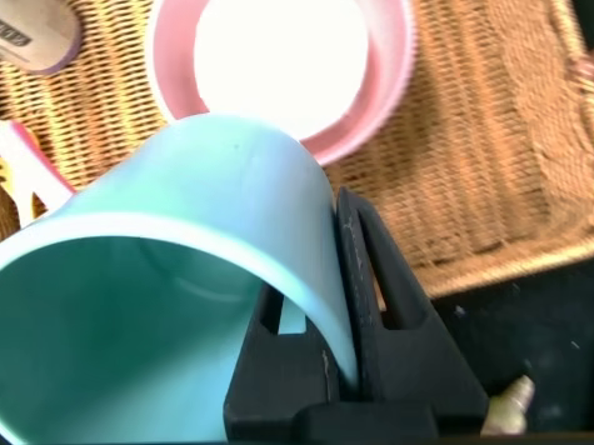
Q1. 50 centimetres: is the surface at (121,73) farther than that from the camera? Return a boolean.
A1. false

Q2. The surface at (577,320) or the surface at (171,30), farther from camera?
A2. the surface at (577,320)

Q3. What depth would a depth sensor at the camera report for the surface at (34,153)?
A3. approx. 29.1 centimetres

